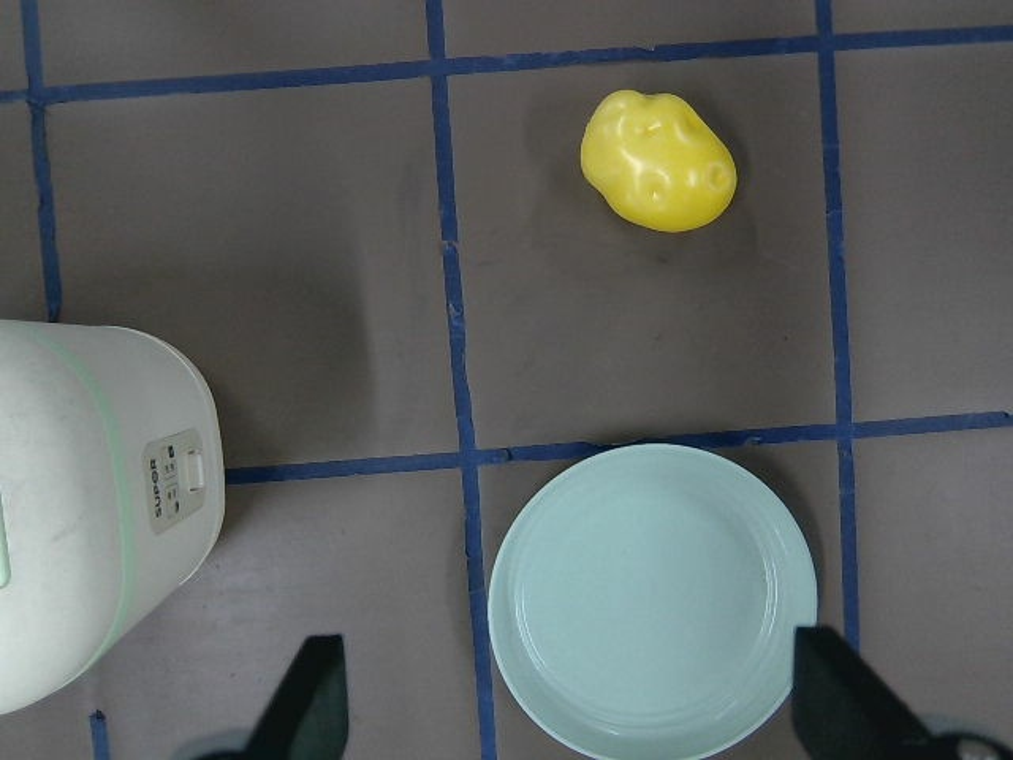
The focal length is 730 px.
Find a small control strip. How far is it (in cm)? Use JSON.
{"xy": [174, 459], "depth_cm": 35.8}
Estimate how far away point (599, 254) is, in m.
0.455
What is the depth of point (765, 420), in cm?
46.4
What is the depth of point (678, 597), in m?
0.464
